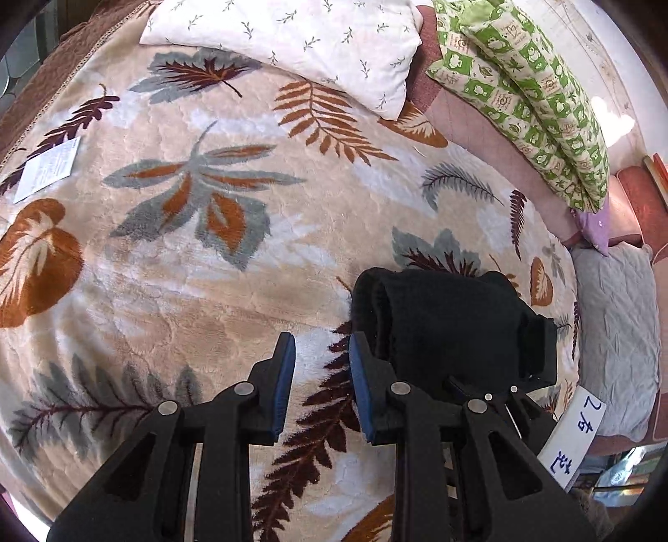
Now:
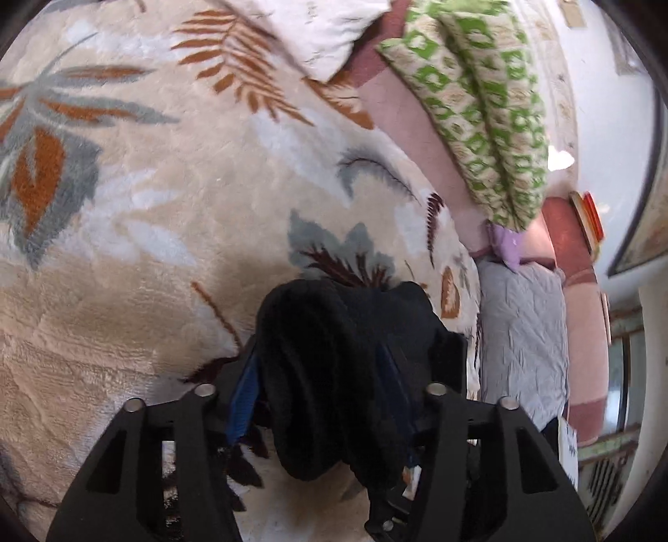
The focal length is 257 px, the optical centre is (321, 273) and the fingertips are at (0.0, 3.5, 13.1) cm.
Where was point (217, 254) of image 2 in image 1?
[349, 259]
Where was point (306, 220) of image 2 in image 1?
[404, 233]
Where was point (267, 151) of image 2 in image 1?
[368, 188]
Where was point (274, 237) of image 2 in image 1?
[383, 246]
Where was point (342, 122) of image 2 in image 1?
[419, 148]
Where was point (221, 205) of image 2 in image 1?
[347, 230]
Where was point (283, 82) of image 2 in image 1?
[365, 130]
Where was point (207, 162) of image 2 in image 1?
[333, 204]
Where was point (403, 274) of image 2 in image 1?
[488, 267]
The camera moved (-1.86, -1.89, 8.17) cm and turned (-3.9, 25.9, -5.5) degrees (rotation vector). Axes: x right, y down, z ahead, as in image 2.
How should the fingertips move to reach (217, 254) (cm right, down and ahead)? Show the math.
In image 1: (349, 259)
Lens distortion: small
With the camera's turn undone = (349, 259) rotated by (3.9, -25.9, 5.5) degrees = (231, 237)
Disparity in y = 237 - 254 = -17 px
Pixels from centre = 237 - 273 = -36 px
Depth = (focal length * move down - pixels from centre * move ahead) / disparity = (257 * (-1.89) - (-36) * 8.17) / (-17) = (-485.73 - (-294.12)) / (-17) = -191.61 / (-17) = 11.3 cm
Right of the camera ≈ -4.8 cm
Down from the camera ≈ -0.9 cm
From the fingertips = (right, down, depth) - fingertips = (-4.8, -0.9, 11.3) - (0.0, 3.5, 13.1) = (-4.8, -4.4, -1.8) cm
Between the fingers? no
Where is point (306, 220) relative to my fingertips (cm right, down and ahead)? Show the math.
In image 1: (404, 233)
Lens distortion: too large to triangulate
Estimated depth ≈ 18.6 cm
Right of the camera = (x - centre x) * depth / focal length = (306 - 321) * 18.6 / 257 = -1.1 cm
Down from the camera = (y - centre y) * depth / focal length = (220 - 273) * 18.6 / 257 = -3.8 cm
From the fingertips = (right, down, depth) - fingertips = (-1.1, -3.8, 18.6) - (0.0, 3.5, 13.1) = (-1.1, -7.3, 5.5) cm
Between the fingers? no
